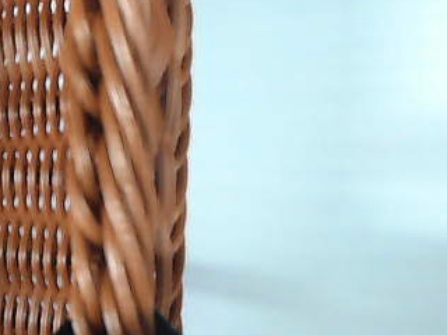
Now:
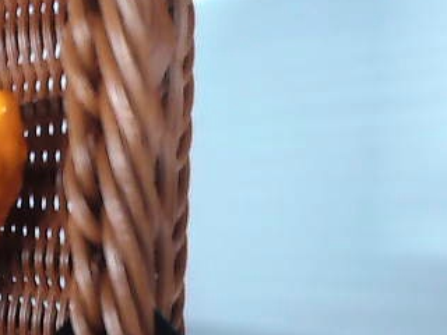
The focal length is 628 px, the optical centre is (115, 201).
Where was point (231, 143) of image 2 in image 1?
[335, 19]
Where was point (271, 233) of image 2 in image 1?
[381, 125]
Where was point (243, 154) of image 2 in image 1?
[350, 33]
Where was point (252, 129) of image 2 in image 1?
[363, 4]
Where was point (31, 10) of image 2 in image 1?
moved
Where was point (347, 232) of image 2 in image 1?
out of view
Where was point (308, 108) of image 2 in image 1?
out of view
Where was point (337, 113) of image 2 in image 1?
out of view
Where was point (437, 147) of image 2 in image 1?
out of view
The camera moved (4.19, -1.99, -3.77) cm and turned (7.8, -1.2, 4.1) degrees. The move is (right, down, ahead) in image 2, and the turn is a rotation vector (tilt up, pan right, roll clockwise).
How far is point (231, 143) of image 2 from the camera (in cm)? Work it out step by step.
Same point in image 1: (335, 19)
Lens distortion: small
With the camera's turn undone = (335, 19) rotated by (-7.8, 1.2, -4.1) degrees = (333, 92)
Disparity in x = 333 - 231 = 102 px
Pixels from centre = 333 - 115 = 218 px
Depth = (focal length × move right - pixels from centre × move ahead) / disparity = (628 × 4.19 - 218 × (-3.77)) / 102 = (2631.32 - (-821.86)) / 102 = 3453.18 / 102 = 33.9 cm
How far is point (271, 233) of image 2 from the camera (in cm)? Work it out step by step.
Same point in image 1: (381, 125)
Lens distortion: small
With the camera's turn undone = (381, 125) rotated by (-7.8, 1.2, -4.1) degrees = (391, 191)
Disparity in x = 391 - 271 = 120 px
Pixels from centre = 391 - 115 = 276 px
Depth = (focal length × move right - pixels from centre × move ahead) / disparity = (628 × 4.19 - 276 × (-3.77)) / 120 = (2631.32 - (-1040.52)) / 120 = 3671.84 / 120 = 30.6 cm
